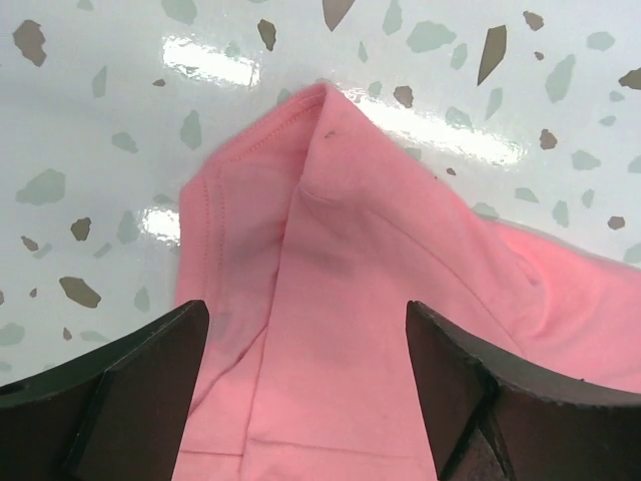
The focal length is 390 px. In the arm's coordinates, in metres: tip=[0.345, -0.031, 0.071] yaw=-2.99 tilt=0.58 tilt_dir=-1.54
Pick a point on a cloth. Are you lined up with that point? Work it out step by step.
Cloth: at (316, 227)
Spot straight below the gripper: (301, 265)
Gap right in the picture ≈ 0.007 m
Gap up in the picture ≈ 0.021 m
Picture right, in the arm's axes = (cos(yaw), sin(yaw)) = (cos(-2.99), sin(-2.99)) = (-0.989, -0.151)
Picture up, in the arm's axes = (-sin(yaw), cos(yaw)) = (0.151, -0.989)
Move = gap right × picture right + gap up × picture up = 0.007 × (-0.989, -0.151) + 0.021 × (0.151, -0.989) = (-0.004, -0.022) m
New position = tip + move = (0.345, -0.031) + (-0.004, -0.022) = (0.341, -0.053) m
Distance to move = √((-0.004)² + (-0.022)²) = 0.022 m
Lined up (within 0.02 m)? 0.022 ≥ 0.02, so no
